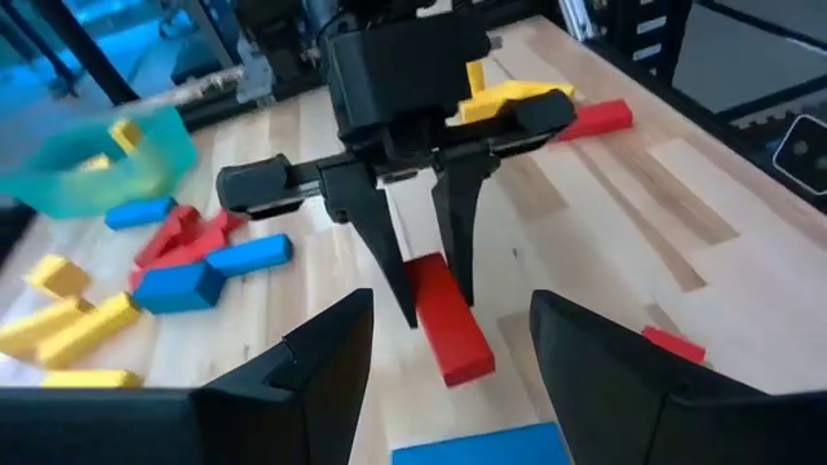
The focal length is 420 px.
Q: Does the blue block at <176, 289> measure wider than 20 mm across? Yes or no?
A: yes
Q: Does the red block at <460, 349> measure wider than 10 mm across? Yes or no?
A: yes
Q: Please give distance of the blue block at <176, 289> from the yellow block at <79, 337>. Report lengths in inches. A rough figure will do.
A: approx 4 in
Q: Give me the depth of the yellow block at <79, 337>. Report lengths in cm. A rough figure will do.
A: Somewhere near 34 cm.
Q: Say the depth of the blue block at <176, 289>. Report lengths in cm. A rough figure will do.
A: It's roughly 33 cm from the lens.
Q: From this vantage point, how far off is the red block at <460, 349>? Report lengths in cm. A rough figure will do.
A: It's roughly 19 cm from the lens.
